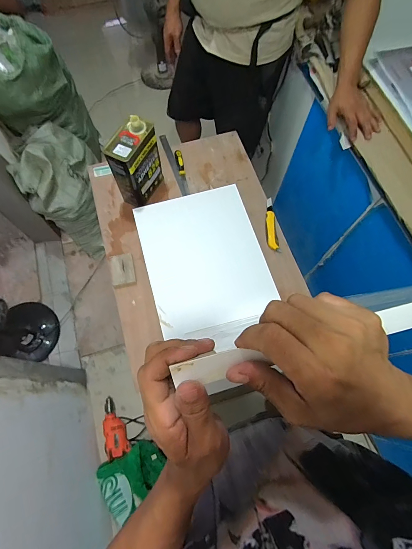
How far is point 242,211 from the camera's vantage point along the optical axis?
3.265 ft

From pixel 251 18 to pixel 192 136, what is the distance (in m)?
0.678

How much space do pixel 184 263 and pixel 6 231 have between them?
1.127 metres

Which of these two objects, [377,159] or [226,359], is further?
[377,159]

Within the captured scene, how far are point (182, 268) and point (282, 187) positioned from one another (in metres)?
0.734

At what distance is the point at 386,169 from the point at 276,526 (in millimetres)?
853

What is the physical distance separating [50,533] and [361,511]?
2.883 feet

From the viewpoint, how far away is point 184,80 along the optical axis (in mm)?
1186

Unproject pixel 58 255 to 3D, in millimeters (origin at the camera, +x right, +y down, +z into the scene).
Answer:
(-777, -99, 1541)

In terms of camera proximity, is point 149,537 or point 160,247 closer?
point 149,537

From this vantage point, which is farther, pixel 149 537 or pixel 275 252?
pixel 275 252

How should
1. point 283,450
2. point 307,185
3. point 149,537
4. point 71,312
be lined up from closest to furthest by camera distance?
1. point 149,537
2. point 283,450
3. point 307,185
4. point 71,312

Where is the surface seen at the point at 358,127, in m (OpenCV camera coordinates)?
(0.428, -0.415, 0.826)

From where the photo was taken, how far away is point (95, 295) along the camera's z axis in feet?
4.819

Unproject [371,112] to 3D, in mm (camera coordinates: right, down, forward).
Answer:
(465, -456, 827)

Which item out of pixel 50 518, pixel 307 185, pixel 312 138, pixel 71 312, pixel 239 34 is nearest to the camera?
pixel 50 518

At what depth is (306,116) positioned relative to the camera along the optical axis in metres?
1.103

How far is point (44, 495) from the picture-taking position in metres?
0.785

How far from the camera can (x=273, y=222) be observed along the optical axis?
103.4 centimetres

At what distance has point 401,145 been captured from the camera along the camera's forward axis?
804 millimetres

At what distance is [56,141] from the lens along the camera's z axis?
3.972ft

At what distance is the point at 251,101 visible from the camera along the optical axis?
1.050 meters

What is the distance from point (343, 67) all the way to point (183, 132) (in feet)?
2.752
